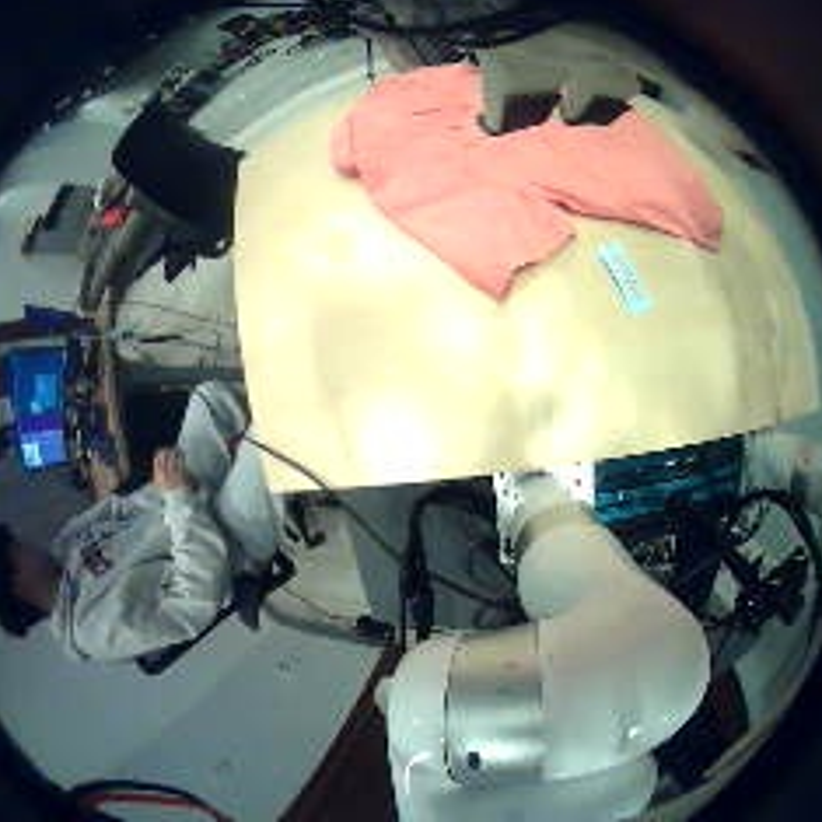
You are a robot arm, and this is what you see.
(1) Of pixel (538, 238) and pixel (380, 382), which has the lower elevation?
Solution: Pixel (380, 382).
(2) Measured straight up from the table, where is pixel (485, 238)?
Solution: 0.022 m.
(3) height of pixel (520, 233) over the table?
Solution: 0.021 m.
